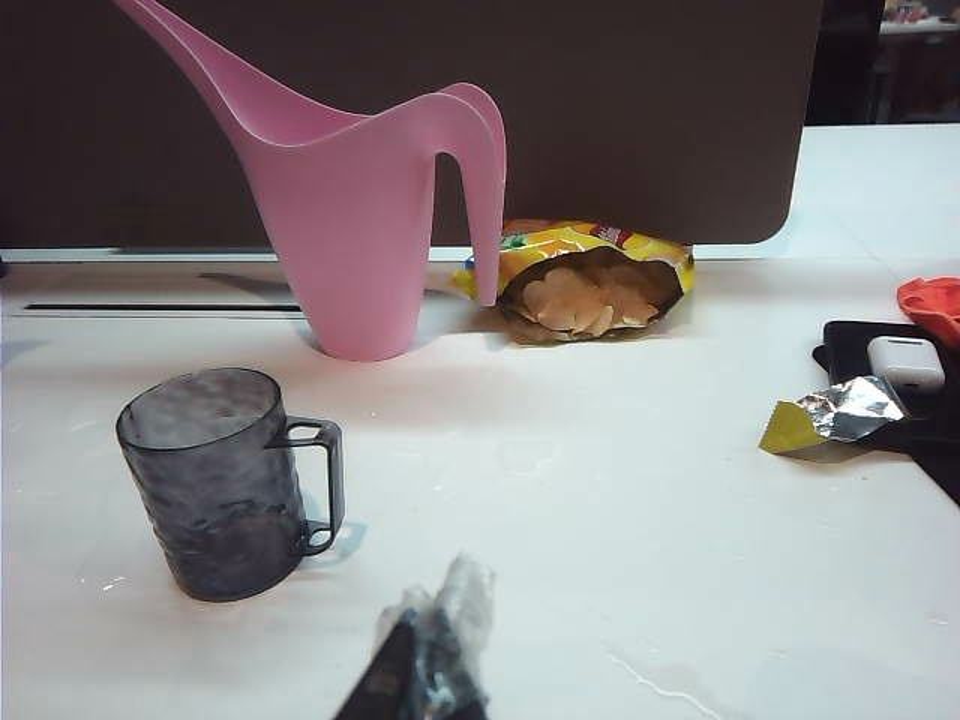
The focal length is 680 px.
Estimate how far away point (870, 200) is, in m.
0.905
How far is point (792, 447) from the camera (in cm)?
42.8
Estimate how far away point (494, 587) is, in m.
0.352
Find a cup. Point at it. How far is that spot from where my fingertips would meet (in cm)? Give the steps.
Where the fingertips would meet: pixel (424, 623), depth ≈ 9.6 cm
Cup: pixel (195, 426), depth ≈ 37.0 cm
Forward = object depth - fingertip depth = 37.0 - 9.6 = 27.4 cm
Right of the fingertips ≈ -15.0 cm
Down from the fingertips ≈ 0.0 cm
Straight-line distance = √(forward² + right² + down²) = √(27.4² + (-15.0)² + 0.0²) = 31.2 cm
